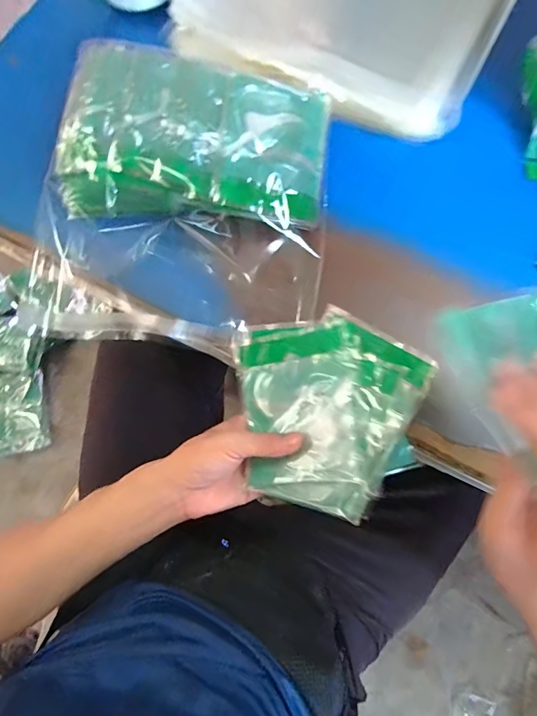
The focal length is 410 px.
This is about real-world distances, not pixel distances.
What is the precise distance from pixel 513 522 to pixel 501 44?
473 mm

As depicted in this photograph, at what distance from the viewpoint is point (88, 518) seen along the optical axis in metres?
0.36

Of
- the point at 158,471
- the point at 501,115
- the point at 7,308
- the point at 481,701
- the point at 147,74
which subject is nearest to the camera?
the point at 158,471

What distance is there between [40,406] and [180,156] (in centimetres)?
92.4

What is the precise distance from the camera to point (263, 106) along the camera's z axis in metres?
0.40

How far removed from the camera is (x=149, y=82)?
40.4cm

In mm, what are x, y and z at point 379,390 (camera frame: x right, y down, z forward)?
(94, 28, 350)

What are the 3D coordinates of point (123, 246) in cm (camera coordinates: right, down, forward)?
(-14.2, -10.9, 40.5)

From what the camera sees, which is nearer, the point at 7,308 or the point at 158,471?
the point at 158,471

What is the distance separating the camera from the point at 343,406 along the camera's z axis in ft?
1.18

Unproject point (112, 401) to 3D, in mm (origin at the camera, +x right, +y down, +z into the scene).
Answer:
(-187, 52, 496)

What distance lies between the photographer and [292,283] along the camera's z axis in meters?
0.42

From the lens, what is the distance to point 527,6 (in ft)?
1.35

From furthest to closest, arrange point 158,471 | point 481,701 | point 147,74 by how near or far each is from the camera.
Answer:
point 481,701, point 147,74, point 158,471

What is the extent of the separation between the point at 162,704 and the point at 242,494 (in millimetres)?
160

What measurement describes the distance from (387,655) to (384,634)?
62.0cm

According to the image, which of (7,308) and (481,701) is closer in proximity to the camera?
(481,701)

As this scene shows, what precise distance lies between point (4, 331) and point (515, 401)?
1.19m

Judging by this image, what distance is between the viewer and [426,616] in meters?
1.00

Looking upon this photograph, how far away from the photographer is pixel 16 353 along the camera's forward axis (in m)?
1.09

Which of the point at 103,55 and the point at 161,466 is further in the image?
the point at 103,55

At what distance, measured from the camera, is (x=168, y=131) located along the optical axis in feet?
1.32

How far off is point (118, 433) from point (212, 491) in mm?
196
